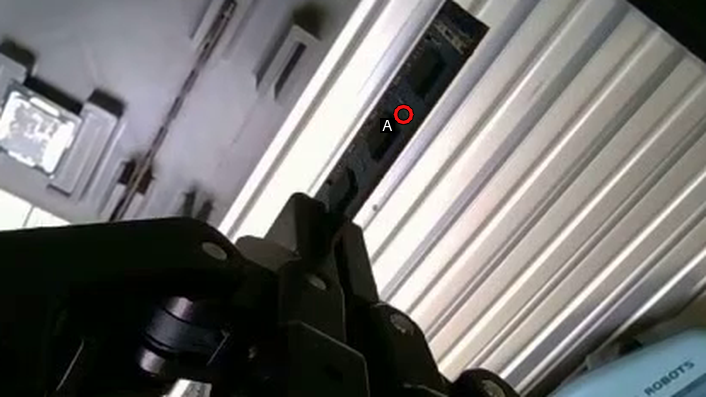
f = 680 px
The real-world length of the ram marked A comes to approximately 50 millimeters.
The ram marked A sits 141 millimeters from the camera.
